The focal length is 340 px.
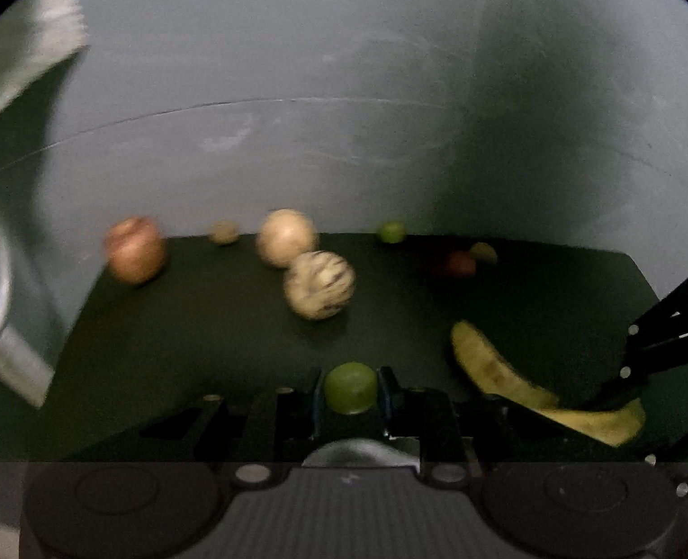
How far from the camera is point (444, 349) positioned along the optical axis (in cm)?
23.7

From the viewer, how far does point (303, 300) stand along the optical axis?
0.23 metres

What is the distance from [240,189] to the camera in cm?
29.8

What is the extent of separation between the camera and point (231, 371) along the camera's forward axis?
0.22 m

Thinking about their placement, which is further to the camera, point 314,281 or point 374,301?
point 374,301

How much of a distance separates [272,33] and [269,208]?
16.7 cm

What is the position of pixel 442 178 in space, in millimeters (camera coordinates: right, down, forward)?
(92, -97, 296)

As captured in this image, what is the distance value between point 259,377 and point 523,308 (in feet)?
0.75

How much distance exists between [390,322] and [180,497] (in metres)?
0.22

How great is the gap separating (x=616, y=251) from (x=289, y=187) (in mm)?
453

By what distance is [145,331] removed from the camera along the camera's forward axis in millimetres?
239

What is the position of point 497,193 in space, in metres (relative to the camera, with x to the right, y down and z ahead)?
(0.157, -0.089, 0.307)

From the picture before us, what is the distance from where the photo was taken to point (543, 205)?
315 mm

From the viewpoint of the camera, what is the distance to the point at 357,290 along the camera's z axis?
276 millimetres

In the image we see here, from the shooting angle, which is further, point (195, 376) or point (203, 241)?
point (203, 241)

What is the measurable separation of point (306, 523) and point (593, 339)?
30.9 centimetres

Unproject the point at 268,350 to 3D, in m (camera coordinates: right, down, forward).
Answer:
(-0.055, 0.051, 0.234)

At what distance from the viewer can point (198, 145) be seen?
25.9 cm

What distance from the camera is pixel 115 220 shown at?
30.8 cm

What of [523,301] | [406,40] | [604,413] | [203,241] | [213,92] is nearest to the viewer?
[604,413]

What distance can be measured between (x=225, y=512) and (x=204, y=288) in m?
0.25

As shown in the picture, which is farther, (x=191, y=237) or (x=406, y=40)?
(x=191, y=237)

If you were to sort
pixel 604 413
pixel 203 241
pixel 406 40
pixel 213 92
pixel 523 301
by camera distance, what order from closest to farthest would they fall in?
pixel 604 413
pixel 406 40
pixel 213 92
pixel 523 301
pixel 203 241
